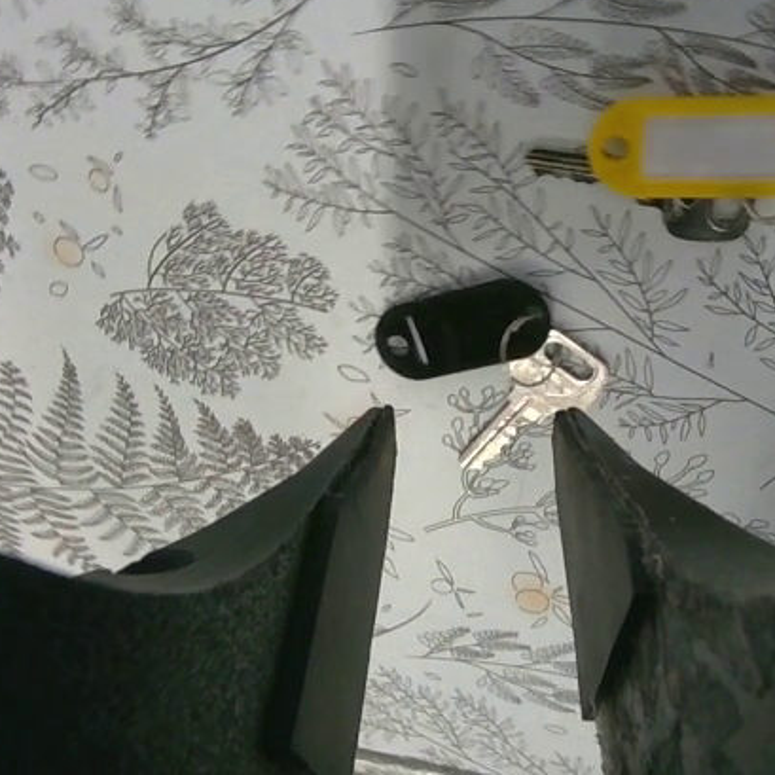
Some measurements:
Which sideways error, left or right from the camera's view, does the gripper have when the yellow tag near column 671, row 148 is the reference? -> Left.
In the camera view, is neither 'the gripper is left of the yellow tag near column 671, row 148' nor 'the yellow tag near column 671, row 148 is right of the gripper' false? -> Yes.
